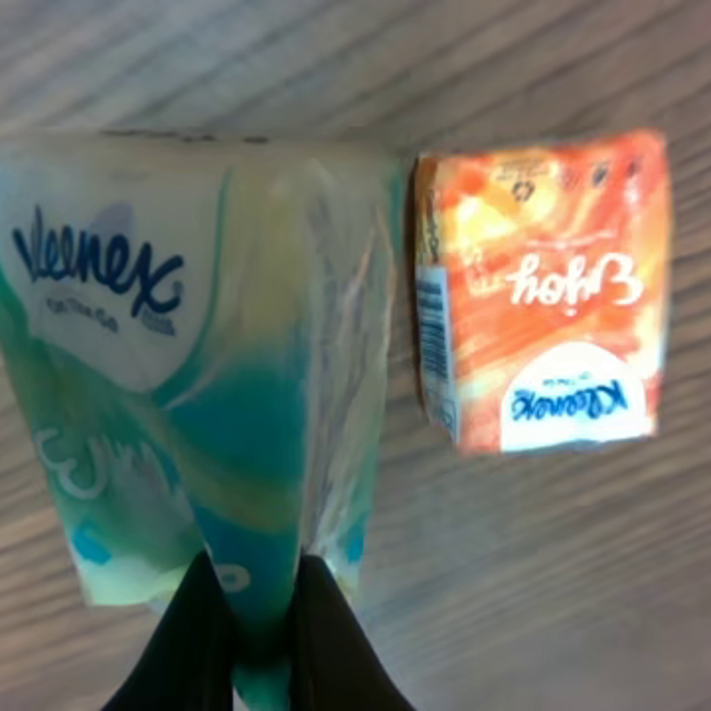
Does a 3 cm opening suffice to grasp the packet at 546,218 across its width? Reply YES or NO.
NO

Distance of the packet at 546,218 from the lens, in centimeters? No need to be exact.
14 cm

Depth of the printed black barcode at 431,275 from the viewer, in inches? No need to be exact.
6 in

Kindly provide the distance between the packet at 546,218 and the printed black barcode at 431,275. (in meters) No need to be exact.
0.03 m

